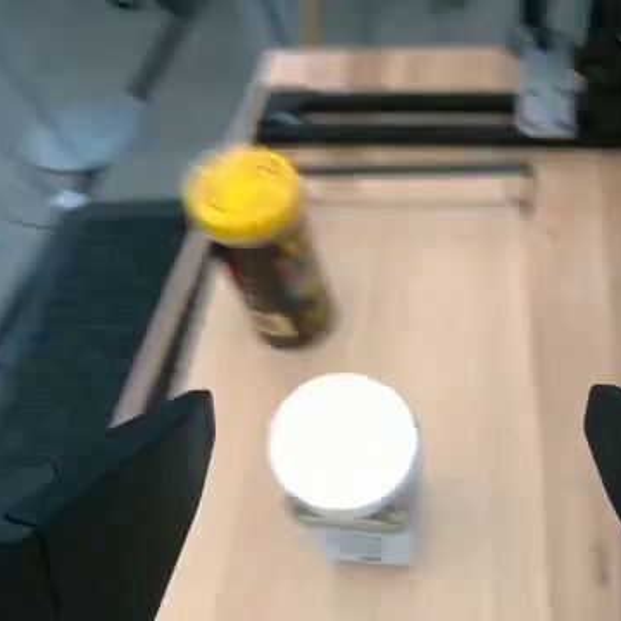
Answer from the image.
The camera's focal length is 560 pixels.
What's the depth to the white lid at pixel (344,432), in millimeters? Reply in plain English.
Measured from the camera, the white lid at pixel (344,432) is 178 mm away.
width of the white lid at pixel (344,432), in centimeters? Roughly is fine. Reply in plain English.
To fit around the white lid at pixel (344,432), the fingers should spread 5 cm.
